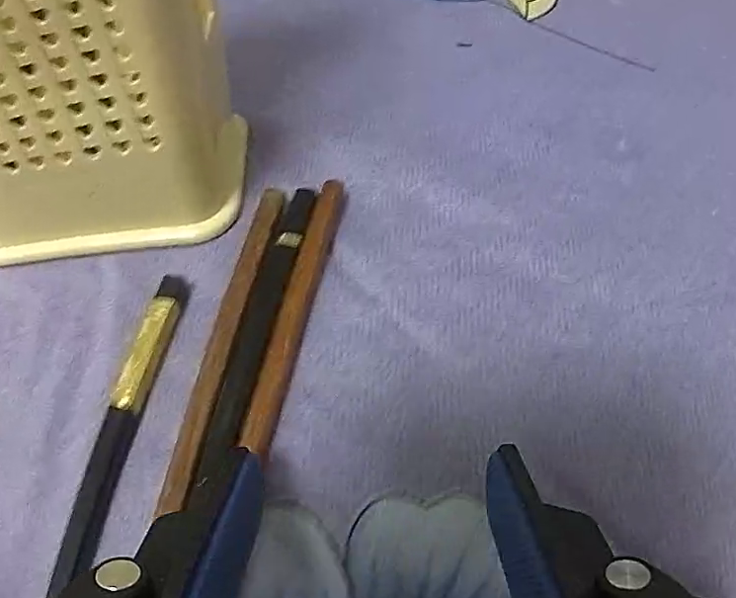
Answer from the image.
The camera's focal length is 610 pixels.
The chopsticks at [270, 322] appears at a camera distance of 0.154 meters.
Measured from the camera, the spot at pixel [620, 203] is 0.179 meters away.
The spot at pixel [726, 416] lies at roughly 0.133 meters from the camera.
In the depth comparison of the spot at pixel [327, 49] and the spot at pixel [723, 217], the closer one is the spot at pixel [723, 217].
The 3D distance between the spot at pixel [625, 512] and the chopsticks at [270, 322] comes to 0.098 meters.
